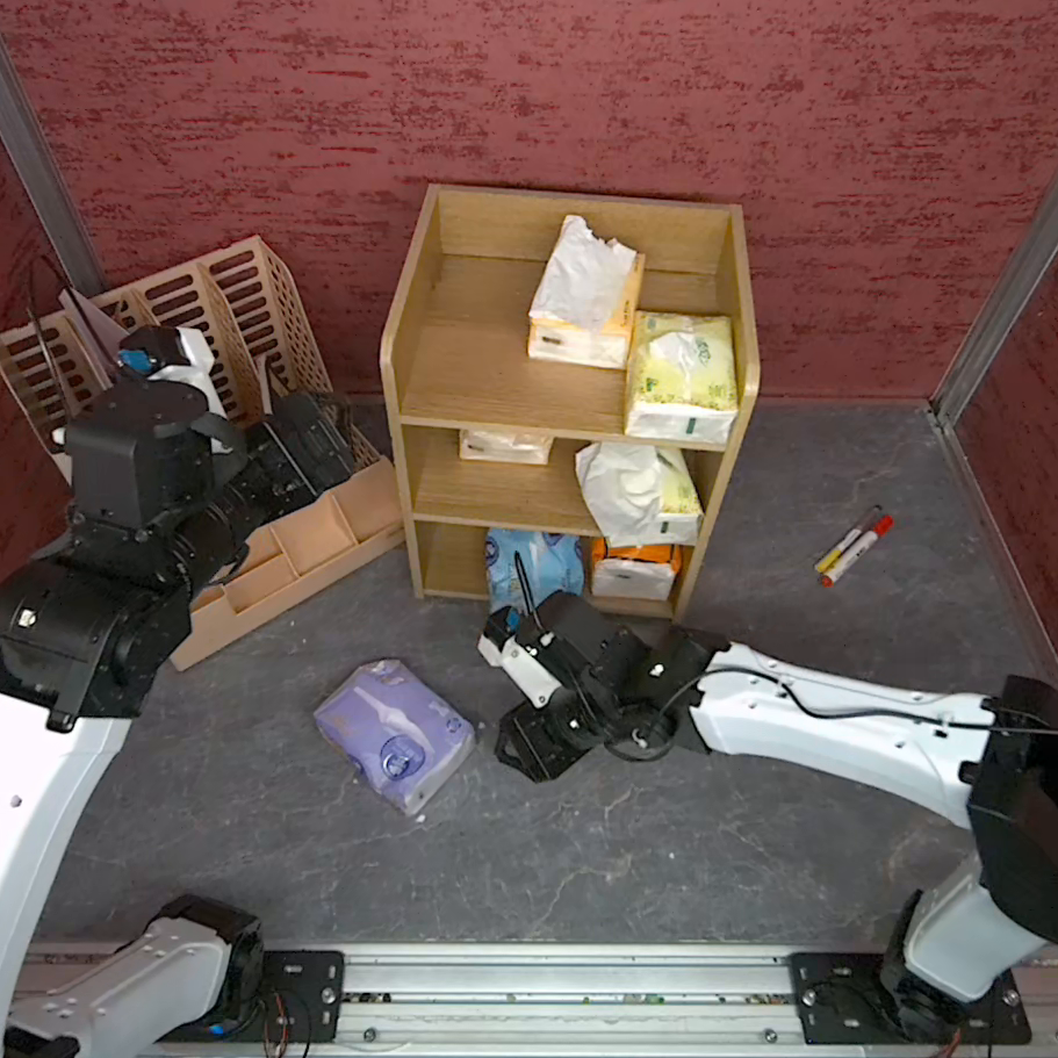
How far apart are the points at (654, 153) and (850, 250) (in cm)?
30.3
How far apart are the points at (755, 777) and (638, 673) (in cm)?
35.6
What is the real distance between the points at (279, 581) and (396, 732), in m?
0.243
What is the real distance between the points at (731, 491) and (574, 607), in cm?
23.5
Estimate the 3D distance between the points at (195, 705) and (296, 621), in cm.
14.2
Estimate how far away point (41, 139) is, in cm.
95.4
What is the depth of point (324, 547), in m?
1.027
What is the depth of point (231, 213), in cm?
103.1
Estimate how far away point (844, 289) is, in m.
1.123
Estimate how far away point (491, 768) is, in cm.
89.5
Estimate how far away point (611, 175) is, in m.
0.990
